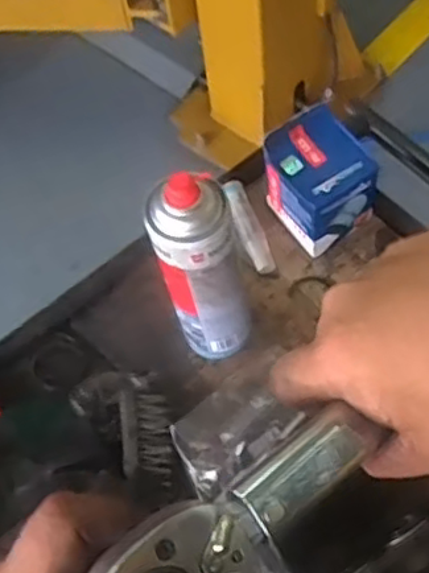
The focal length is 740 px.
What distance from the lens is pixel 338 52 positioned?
192.6 cm

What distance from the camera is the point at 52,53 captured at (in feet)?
6.994

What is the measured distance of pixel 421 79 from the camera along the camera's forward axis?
7.127ft

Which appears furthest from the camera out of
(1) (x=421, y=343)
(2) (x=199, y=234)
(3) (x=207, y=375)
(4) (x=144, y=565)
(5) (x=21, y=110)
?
(5) (x=21, y=110)

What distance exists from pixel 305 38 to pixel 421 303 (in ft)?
5.655

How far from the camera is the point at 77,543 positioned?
0.799ft

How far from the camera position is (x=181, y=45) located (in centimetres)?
211.2

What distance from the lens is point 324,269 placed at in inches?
30.41

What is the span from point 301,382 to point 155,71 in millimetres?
1965

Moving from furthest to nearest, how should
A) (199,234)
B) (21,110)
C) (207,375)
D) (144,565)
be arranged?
(21,110), (207,375), (199,234), (144,565)

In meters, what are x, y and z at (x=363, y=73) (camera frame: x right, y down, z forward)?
(0.400, -0.547, 2.043)

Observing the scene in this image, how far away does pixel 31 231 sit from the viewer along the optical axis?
6.664 feet

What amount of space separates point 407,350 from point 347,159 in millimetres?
510

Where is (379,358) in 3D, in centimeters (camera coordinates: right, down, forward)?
(5.9, 2.6, 26.0)

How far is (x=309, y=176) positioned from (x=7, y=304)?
1329 mm

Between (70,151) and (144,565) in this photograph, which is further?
(70,151)

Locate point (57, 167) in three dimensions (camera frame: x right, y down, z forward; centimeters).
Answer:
(-40.0, -29.6, 210.4)

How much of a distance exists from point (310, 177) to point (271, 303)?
0.414ft

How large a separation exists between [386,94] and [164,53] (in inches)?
23.87

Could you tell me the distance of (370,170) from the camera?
2.365 ft

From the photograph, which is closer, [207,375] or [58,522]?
[58,522]

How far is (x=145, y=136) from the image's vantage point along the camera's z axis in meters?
2.161

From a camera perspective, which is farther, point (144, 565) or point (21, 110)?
point (21, 110)
